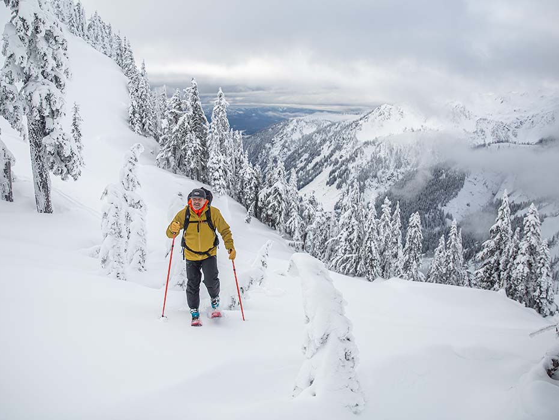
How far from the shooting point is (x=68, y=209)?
46.9 ft

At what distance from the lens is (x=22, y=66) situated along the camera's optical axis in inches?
404

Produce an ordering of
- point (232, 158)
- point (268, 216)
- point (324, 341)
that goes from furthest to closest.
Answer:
point (232, 158), point (268, 216), point (324, 341)

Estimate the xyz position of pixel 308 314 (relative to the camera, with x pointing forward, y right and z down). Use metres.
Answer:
(3.74, 0.33, 1.25)

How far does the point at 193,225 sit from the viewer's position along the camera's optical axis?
540 centimetres

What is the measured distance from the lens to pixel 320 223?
4090cm

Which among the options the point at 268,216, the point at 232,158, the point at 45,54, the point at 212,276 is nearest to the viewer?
the point at 212,276

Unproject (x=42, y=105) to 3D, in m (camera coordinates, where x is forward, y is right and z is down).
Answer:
(10.76, -8.93, -3.90)

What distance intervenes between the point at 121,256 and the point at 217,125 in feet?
99.5

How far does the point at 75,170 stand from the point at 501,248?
34.2 meters

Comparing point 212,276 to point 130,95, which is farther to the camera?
point 130,95

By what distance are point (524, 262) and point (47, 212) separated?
34.4m

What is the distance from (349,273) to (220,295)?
28440mm

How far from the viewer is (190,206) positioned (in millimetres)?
5416

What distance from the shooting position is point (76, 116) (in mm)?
33205

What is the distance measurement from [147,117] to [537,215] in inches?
2003

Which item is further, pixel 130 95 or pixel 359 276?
pixel 130 95

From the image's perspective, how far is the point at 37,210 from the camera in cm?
1214

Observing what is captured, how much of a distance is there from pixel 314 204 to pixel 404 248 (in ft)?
47.5

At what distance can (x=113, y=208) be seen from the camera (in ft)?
32.0

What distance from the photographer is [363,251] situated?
3286 cm

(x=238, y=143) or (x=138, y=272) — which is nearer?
(x=138, y=272)

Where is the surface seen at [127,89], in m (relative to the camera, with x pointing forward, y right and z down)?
(66.82, -34.52, -27.19)
